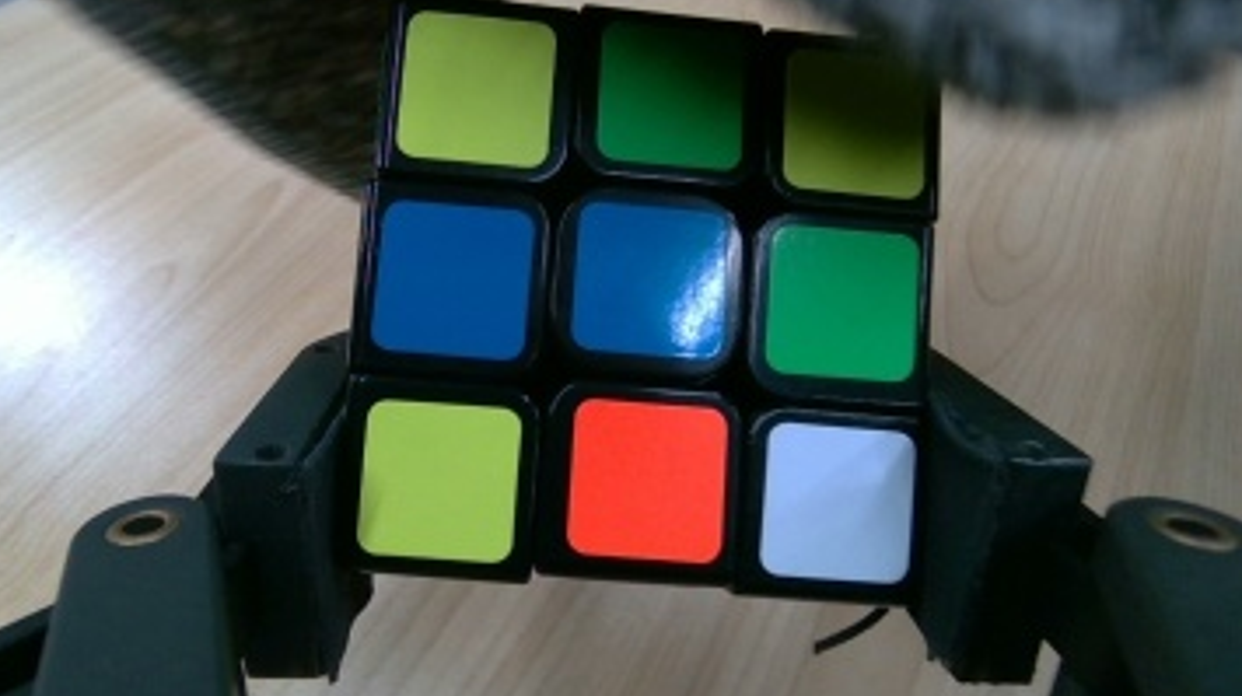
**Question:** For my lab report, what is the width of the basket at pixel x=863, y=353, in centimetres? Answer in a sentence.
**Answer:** I can't tell, because I don't see any basket.

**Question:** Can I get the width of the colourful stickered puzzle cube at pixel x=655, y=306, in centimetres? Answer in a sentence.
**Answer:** To grasp the colourful stickered puzzle cube at pixel x=655, y=306, the gripper must open about 6 centimetres.

